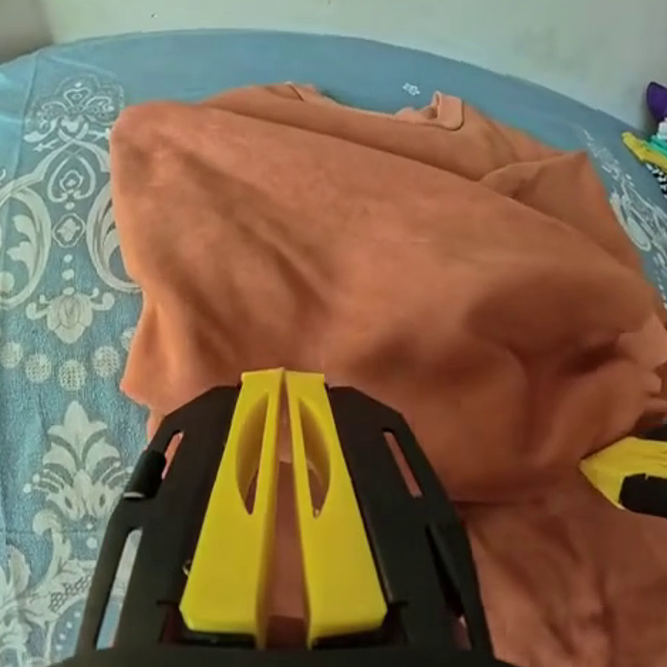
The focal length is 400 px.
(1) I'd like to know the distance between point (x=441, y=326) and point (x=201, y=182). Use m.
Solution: Measured point to point, point (x=441, y=326) and point (x=201, y=182) are 0.221 meters apart.
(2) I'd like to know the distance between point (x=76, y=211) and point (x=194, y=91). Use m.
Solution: Measured point to point, point (x=76, y=211) and point (x=194, y=91) are 0.225 meters apart.
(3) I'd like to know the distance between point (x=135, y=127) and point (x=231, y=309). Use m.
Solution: Measured point to point, point (x=135, y=127) and point (x=231, y=309) are 0.206 meters apart.
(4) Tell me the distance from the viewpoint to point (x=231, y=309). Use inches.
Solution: Point (x=231, y=309) is at a depth of 10.6 inches.
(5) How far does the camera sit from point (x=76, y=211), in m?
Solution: Relative to the camera, point (x=76, y=211) sits at a depth of 0.317 meters.
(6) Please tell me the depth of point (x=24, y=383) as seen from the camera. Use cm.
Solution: From the lens, point (x=24, y=383) is about 24.0 centimeters away.
